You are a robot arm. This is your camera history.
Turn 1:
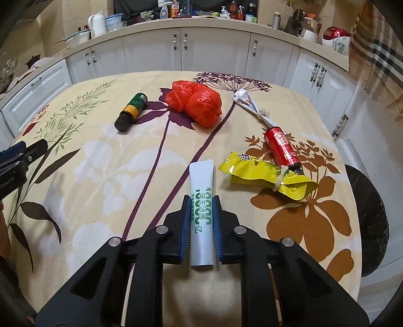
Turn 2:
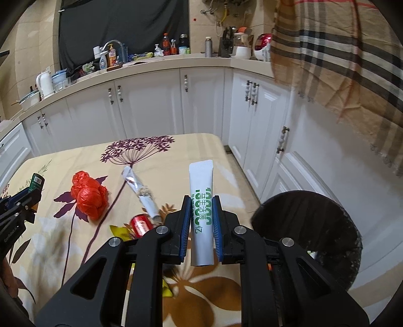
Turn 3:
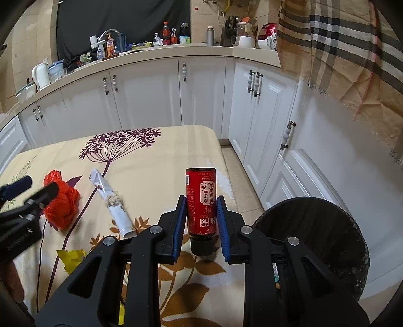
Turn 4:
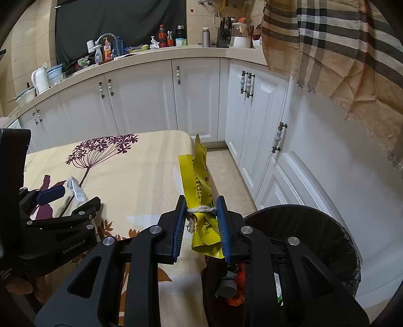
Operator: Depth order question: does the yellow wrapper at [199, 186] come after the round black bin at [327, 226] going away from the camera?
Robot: No.
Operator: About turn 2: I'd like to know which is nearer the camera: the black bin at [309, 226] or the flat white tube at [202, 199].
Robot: That's the flat white tube.
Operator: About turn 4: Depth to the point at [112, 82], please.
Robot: Somewhere near 760 mm.
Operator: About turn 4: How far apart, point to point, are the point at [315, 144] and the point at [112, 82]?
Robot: Around 1063 mm.
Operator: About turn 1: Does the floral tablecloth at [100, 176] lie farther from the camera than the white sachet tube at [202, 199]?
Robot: Yes.
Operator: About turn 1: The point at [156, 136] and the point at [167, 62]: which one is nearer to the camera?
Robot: The point at [156, 136] is closer to the camera.
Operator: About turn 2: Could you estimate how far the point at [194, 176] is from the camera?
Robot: It's roughly 138 mm from the lens.
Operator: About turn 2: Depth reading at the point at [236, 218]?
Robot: I'd estimate 91 mm.
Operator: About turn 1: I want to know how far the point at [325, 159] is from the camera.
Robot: 161 mm, roughly.
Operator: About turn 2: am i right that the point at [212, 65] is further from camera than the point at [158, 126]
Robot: No.
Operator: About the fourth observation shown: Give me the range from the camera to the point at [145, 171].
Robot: I'd say 206 mm.
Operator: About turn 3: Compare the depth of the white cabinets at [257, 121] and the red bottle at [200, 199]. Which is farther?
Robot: The white cabinets, I'd say.
